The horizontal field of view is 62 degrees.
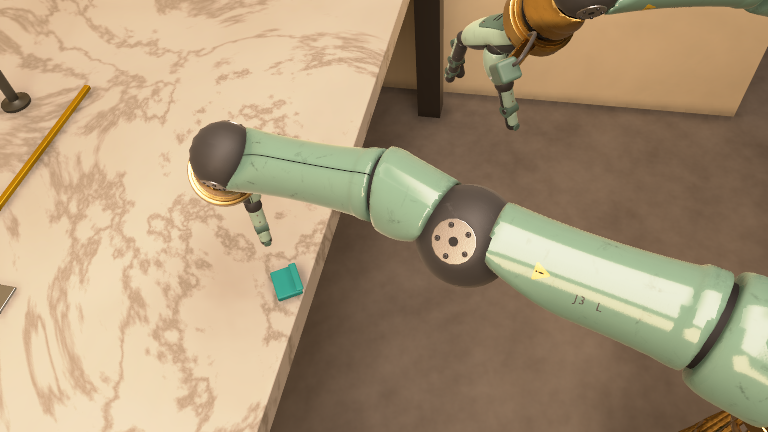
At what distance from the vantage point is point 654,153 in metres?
1.83

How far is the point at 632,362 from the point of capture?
4.716ft

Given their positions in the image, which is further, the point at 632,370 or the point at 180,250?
the point at 632,370

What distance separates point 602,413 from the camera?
4.495 ft

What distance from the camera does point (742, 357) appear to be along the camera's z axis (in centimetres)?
35.0

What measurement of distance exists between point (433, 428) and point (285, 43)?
85.8 cm

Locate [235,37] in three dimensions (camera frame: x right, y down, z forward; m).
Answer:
(-0.249, -0.300, 1.065)

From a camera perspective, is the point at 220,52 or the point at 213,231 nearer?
the point at 213,231

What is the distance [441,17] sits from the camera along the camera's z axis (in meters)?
1.73

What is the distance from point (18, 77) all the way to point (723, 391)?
1.09m

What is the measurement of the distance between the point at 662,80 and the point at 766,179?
1.291 ft

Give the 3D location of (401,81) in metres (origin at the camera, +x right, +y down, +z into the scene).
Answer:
(0.057, -0.436, 2.059)

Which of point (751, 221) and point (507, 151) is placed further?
point (507, 151)

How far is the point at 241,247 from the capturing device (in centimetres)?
78.8

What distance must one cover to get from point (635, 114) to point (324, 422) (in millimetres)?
1292

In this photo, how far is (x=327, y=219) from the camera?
0.81m

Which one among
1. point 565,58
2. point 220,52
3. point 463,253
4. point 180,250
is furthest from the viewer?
point 565,58

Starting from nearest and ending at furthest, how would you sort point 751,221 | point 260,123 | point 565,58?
point 260,123
point 751,221
point 565,58

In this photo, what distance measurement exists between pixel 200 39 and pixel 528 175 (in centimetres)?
104.8

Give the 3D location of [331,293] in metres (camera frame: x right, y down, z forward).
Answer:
(-0.133, 0.196, 1.608)

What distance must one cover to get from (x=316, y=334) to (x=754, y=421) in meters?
1.24

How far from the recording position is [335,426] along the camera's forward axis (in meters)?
1.39

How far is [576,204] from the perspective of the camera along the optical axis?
5.678ft
